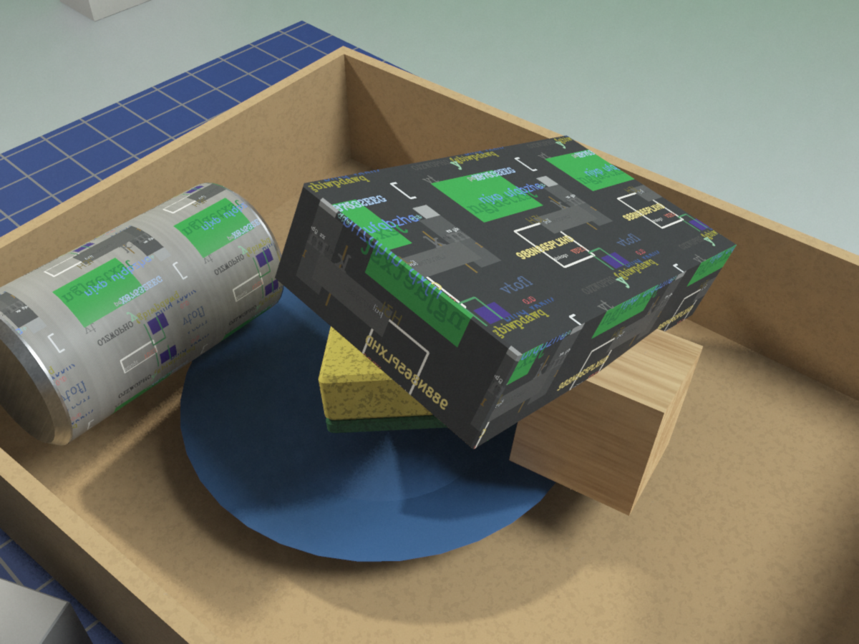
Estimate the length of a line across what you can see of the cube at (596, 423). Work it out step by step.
Physical size ≈ 6.1 cm
Edge pixels: (568, 486), (633, 346)
Size in pixels = sqrt((633 - 568)^2 + (486 - 346)^2) = 154 px
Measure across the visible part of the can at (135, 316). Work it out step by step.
Physical size ≈ 6.4 cm
Edge pixels: (86, 242), (173, 373)
Size in pixels = sqrt((173 - 86)^2 + (373 - 242)^2) = 157 px
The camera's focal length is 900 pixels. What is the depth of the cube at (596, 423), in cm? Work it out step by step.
Distance = focal length * physical size / size in pixels = 900 * 6.1 / 154 = 35.6 cm
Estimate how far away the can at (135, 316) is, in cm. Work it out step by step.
Distance = focal length * physical size / size in pixels = 900 * 6.4 / 157 = 36.7 cm
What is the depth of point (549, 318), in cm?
27.5
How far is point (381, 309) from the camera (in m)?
0.28
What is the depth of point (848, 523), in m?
0.38
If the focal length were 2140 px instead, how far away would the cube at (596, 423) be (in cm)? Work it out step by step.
Distance = focal length * physical size / size in pixels = 2140 * 6.1 / 154 = 84.8 cm
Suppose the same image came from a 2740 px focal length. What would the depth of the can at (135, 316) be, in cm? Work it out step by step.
Distance = focal length * physical size / size in pixels = 2740 * 6.4 / 157 = 111.7 cm
